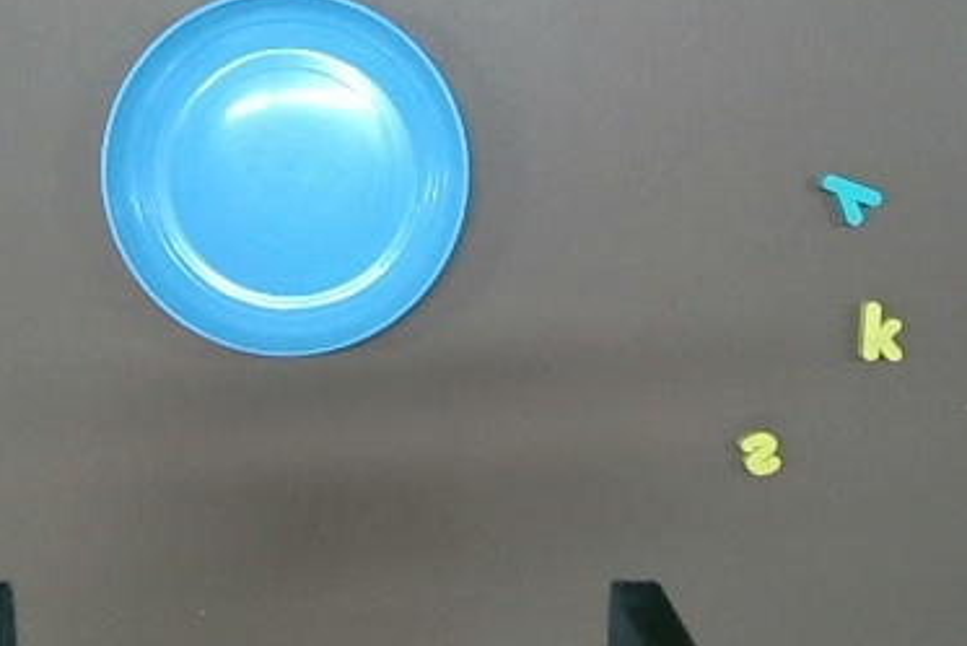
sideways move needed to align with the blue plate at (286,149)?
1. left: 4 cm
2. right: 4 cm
1
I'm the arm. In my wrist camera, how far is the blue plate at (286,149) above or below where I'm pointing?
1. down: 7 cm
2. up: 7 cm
2
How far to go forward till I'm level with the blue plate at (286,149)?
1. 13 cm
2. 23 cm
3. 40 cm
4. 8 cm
3
